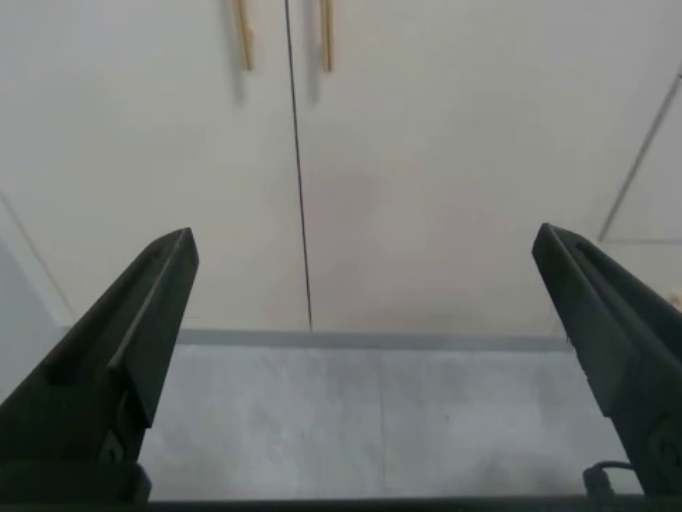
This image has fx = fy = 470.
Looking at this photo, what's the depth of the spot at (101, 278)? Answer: approximately 672 mm
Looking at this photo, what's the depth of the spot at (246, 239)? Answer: approximately 623 mm
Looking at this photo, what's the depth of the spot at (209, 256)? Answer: approximately 647 mm
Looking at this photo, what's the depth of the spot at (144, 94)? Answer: approximately 489 mm
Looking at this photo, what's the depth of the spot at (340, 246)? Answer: approximately 633 mm
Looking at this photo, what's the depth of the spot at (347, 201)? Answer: approximately 583 mm
